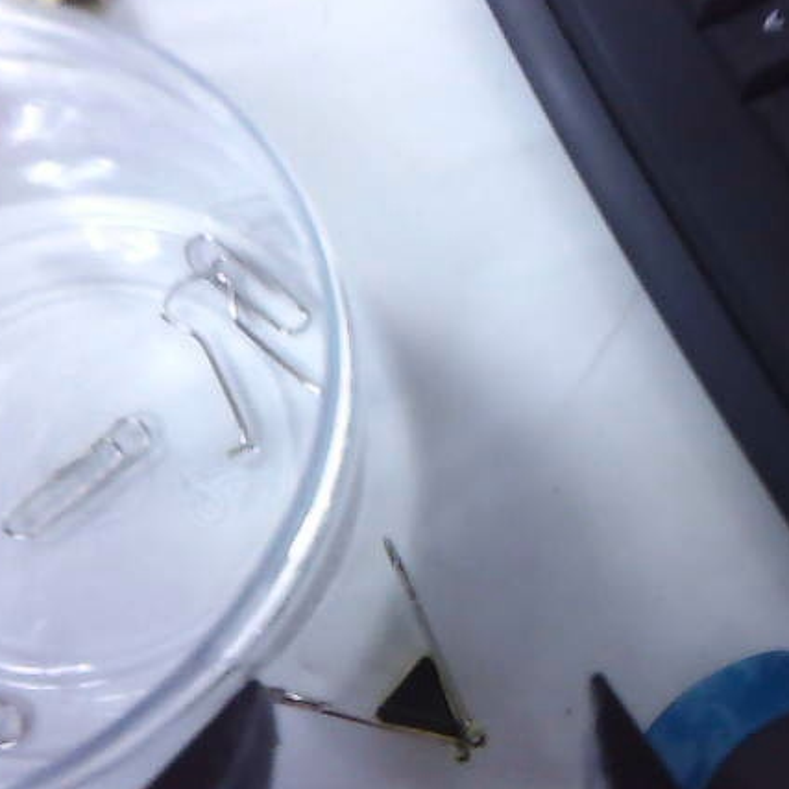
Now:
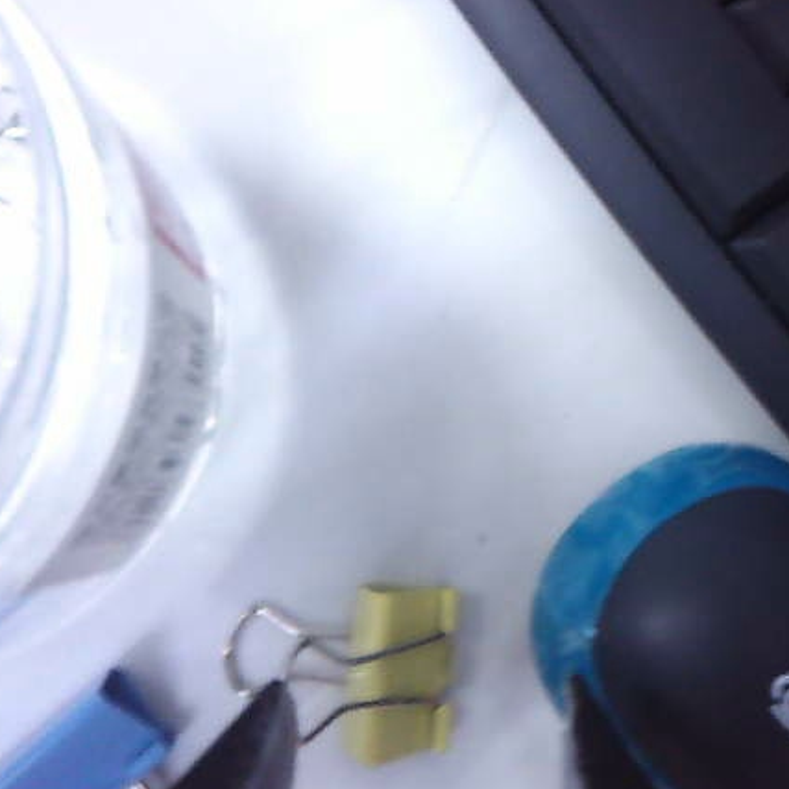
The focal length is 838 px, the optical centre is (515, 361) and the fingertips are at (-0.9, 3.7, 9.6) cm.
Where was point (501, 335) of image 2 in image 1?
[607, 512]
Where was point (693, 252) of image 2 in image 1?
out of view
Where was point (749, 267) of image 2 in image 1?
out of view
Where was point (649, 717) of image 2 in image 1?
out of view
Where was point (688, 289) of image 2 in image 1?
out of view
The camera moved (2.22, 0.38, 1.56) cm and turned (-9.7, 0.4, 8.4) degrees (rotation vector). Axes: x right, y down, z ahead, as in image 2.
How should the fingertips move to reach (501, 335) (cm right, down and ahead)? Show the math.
In image 1: (607, 512)
Lens distortion: small
Corrected for the turn = (607, 512) rotated by (9.7, -0.4, -8.4) degrees = (610, 355)
Shift in x = 610 - 501 = 109 px
Pixels from centre = 610 - 515 = 95 px
Depth = (focal length · move right - pixels from centre · move ahead) / shift = (838 · 2.22 - 95 · 1.56) / 109 = (1860.36 - 148.2) / 109 = 1712.16 / 109 = 15.7 cm
Right of the camera = (x - centre x) · depth / focal length = (501 - 515) · 15.7 / 838 = -0.3 cm
Down from the camera = (y - centre y) · depth / focal length = (335 - 361) · 15.7 / 838 = -0.5 cm
Offset = (right, down, depth) - fingertips = (-0.3, -0.5, 15.7) - (-0.9, 3.7, 9.6) = (0.6, -4.2, 6.1) cm
Between the fingers? no
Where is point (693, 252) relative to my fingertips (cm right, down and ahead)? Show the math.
In image 1: out of view, so can't triangulate
Depth ≈ 14.3 cm
Right of the camera = (x - centre x) · depth / focal length = (693 - 515) · 14.3 / 838 = 3.0 cm
Down from the camera = (y - centre y) · depth / focal length = (252 - 361) · 14.3 / 838 = -1.9 cm
Offset = (right, down, depth) - fingertips = (3.0, -1.9, 14.3) - (-0.9, 3.7, 9.6) = (3.9, -5.6, 4.7) cm
Between the fingers? no
